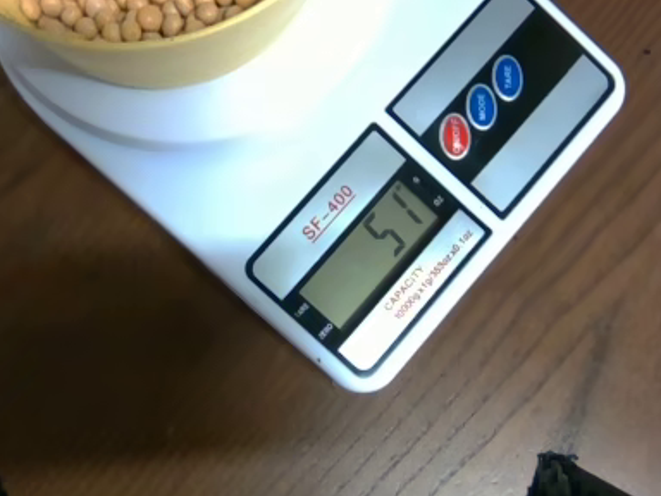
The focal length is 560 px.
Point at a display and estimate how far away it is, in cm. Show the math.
Location: (370, 254)
Endpoints: (320, 310), (419, 200)
Size in the image = √((419 - 320)² + (310 - 200)²) = 148 px
Actual size ≈ 5.0 cm
Distance from the camera = focal length · actual size / size in the image = 560 · 5.0 / 148 = 18.9 cm
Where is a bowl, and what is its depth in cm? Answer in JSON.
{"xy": [183, 61], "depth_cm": 14.4}
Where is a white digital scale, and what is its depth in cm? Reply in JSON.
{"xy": [346, 169], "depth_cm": 18.3}
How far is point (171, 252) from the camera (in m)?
0.192
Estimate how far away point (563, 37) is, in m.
0.194
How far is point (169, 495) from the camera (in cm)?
18.2
